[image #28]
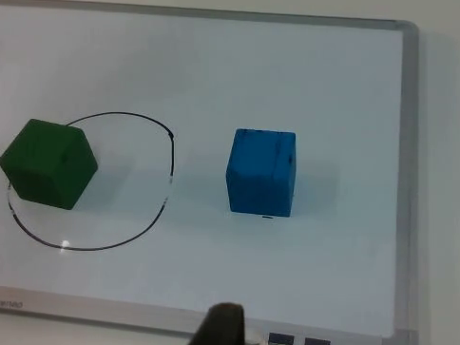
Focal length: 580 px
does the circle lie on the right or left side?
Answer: left
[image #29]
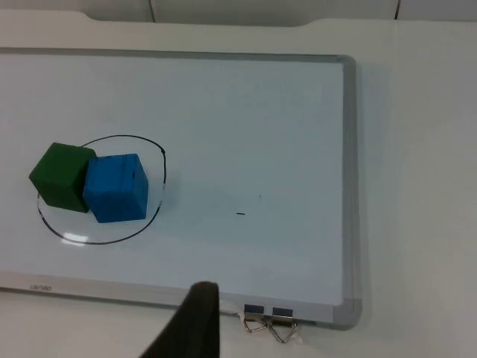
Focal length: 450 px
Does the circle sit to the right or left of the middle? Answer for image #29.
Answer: left
